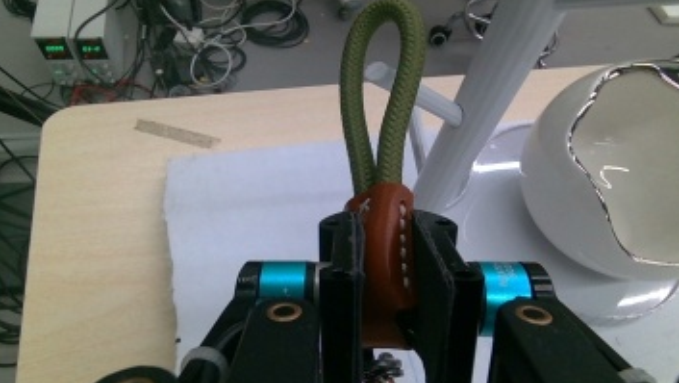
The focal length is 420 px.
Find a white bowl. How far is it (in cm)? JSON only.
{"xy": [637, 162], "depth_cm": 29.2}
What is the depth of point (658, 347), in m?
0.276
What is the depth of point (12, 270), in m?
0.860
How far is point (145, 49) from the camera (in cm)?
122.5
